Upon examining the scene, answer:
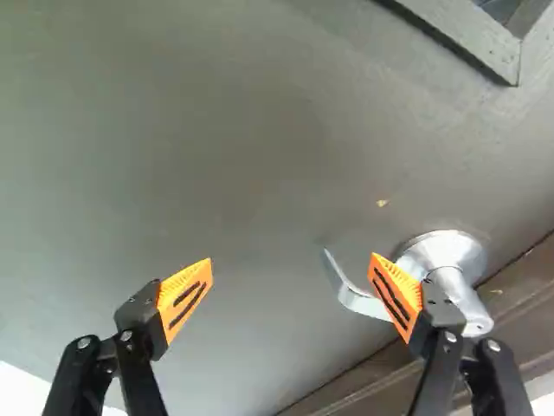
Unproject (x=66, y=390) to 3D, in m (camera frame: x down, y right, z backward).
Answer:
(0.071, -0.089, -0.079)

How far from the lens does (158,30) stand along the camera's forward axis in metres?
0.139

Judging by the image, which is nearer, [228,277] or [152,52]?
[152,52]

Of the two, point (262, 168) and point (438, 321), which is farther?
point (262, 168)

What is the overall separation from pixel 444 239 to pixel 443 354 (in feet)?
0.417

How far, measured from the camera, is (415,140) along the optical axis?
0.521ft

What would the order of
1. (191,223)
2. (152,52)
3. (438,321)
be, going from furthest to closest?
(191,223)
(152,52)
(438,321)

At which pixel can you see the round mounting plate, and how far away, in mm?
(446, 250), 191 mm

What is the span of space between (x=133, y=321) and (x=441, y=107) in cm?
23.5

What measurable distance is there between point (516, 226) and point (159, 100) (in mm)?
327

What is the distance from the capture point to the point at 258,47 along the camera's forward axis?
0.140 metres

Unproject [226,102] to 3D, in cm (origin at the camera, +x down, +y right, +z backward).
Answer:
(-8.7, -4.5, -15.9)

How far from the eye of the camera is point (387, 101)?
14.8cm

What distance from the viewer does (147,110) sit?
6.60 inches

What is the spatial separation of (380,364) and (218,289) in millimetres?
251

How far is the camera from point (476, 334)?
0.158 metres

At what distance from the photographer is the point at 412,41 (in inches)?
5.12

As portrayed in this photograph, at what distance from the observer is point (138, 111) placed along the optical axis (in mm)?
168
